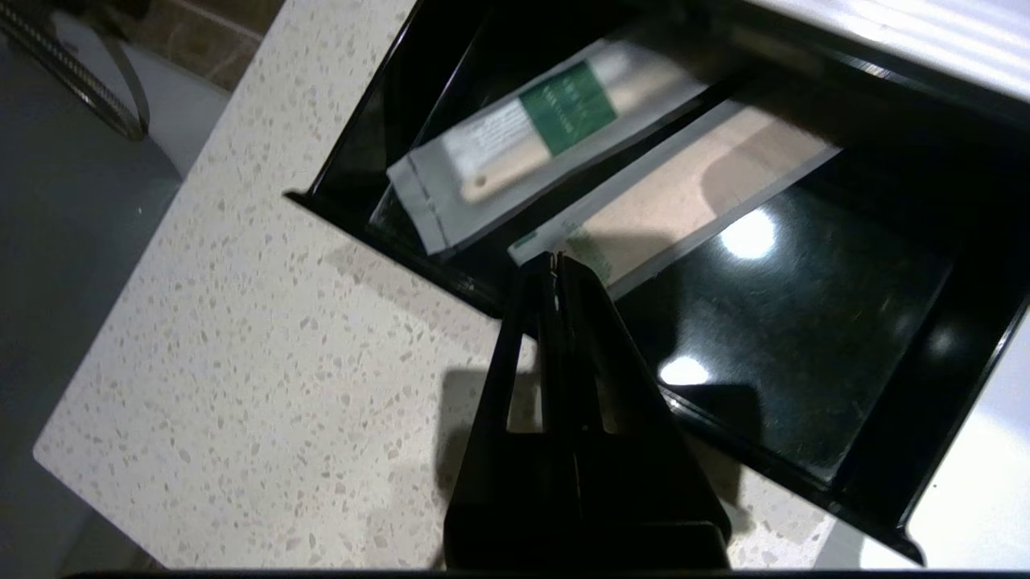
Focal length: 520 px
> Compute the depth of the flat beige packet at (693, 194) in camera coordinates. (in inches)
7.2 in.
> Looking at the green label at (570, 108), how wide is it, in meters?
0.028 m
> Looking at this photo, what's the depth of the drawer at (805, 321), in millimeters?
187 mm from the camera.
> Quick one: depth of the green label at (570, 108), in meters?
The depth is 0.188 m.
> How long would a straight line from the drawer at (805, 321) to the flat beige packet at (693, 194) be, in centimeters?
Somewhere around 6.2 cm.
